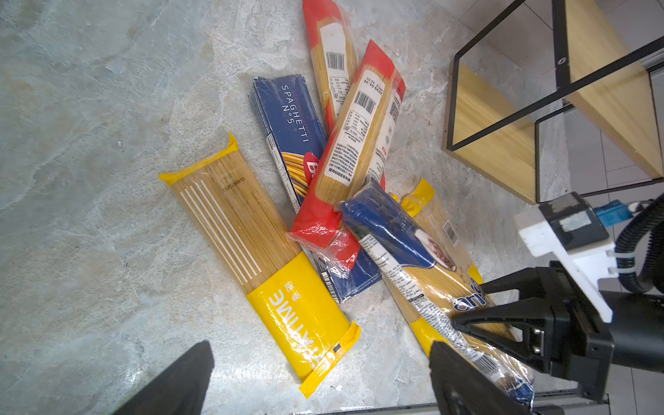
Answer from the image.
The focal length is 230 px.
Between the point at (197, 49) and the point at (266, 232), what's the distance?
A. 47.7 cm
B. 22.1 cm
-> B
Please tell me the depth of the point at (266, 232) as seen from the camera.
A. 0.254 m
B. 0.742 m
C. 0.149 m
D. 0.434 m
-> A
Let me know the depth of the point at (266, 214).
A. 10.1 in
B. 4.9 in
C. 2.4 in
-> A
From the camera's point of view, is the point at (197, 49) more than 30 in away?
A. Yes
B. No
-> B
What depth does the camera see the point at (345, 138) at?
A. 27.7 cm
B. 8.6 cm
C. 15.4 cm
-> A
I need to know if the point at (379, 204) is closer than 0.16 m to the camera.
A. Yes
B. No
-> B
